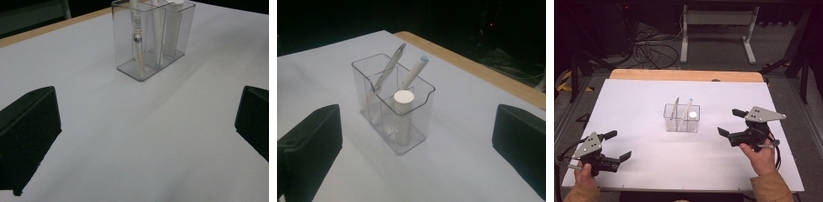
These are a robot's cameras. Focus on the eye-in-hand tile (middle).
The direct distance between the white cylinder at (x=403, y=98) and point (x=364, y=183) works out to five inches.
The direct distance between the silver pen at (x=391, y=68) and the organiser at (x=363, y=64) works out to two inches.
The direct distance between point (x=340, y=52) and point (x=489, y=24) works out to seventy-three inches.
